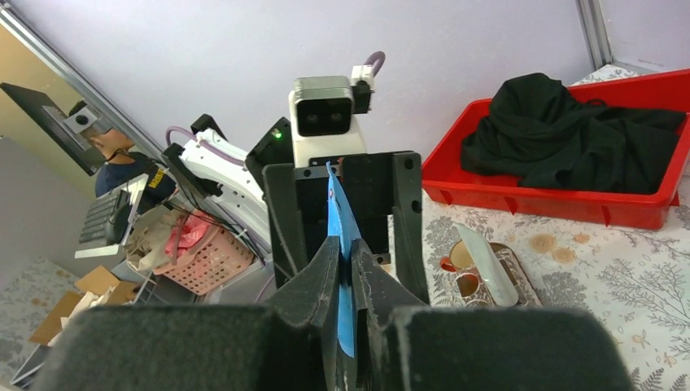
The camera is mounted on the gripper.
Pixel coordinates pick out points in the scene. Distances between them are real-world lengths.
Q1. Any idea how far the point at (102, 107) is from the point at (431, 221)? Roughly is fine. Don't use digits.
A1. seventy-eight centimetres

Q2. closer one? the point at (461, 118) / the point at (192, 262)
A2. the point at (461, 118)

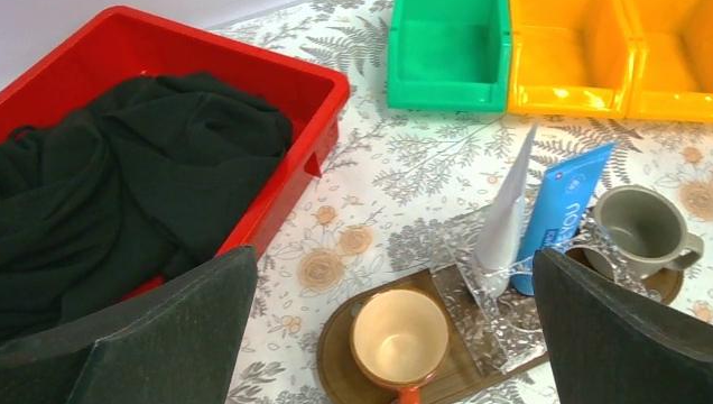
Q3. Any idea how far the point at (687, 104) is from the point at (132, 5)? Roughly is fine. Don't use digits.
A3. sixty-two centimetres

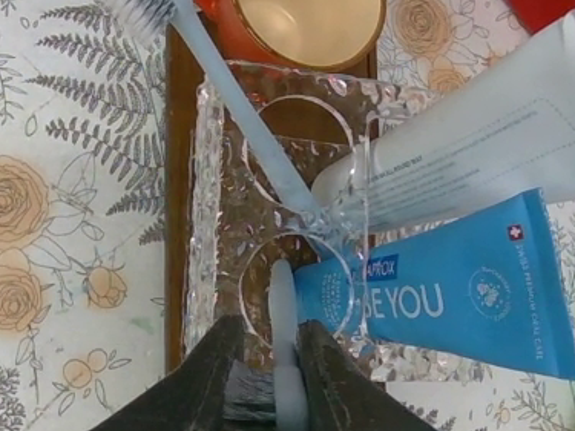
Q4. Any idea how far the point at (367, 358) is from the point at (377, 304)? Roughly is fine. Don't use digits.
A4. two centimetres

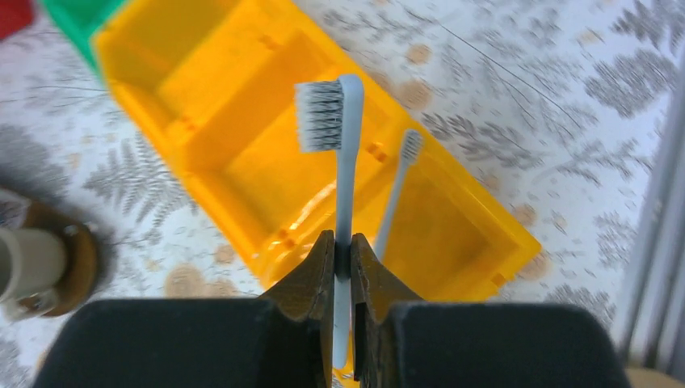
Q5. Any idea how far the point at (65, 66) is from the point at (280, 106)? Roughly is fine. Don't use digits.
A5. twenty-eight centimetres

